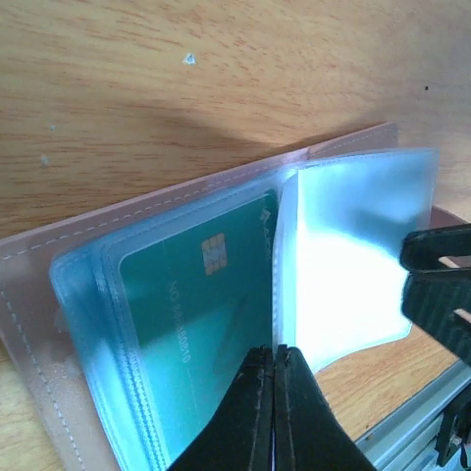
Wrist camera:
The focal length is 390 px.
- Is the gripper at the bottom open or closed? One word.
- Closed
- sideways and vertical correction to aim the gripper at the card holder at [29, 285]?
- Left by 2.2 in, up by 0.9 in.
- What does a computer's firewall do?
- A firewall filters network traffic to block unwanted connections.
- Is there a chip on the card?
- Yes, the card has a chip on it.
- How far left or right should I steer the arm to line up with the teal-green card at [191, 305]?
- Left by 1.0 in.
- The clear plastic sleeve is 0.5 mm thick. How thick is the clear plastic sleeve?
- The clear plastic sleeve is 0.5 mm thick.
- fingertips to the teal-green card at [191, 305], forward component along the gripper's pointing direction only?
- 0.9 in.
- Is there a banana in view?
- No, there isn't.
